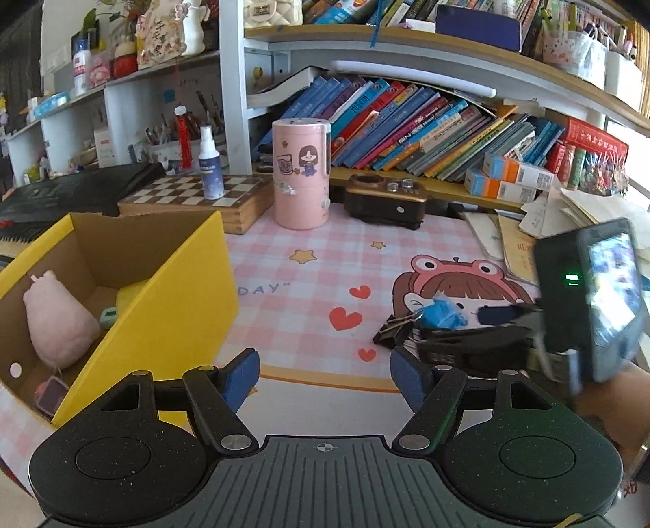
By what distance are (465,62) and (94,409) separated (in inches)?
26.68

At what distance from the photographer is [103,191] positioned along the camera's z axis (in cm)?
52.4

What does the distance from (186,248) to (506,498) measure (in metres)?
0.225

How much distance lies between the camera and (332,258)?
401 millimetres

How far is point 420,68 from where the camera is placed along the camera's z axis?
1.610 feet

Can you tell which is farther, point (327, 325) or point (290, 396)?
point (327, 325)

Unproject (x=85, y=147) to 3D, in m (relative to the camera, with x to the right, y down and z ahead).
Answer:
(-0.843, -0.464, 0.734)

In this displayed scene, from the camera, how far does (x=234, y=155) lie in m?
0.525

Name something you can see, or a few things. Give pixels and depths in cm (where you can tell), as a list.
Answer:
- open yellow cardboard box (175, 309): 19.8 cm
- pink plush toy (57, 321)

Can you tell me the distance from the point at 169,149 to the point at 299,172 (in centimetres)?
50.2

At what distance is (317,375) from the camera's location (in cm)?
25.8

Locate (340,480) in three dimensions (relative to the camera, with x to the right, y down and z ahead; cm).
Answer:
(0.3, 3.8, 4.8)

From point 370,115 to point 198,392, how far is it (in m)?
0.561

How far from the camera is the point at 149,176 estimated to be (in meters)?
0.565

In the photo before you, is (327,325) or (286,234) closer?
(327,325)

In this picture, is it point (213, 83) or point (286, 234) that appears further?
point (213, 83)

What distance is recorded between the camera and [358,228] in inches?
18.40

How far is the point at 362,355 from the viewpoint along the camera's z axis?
0.277 metres
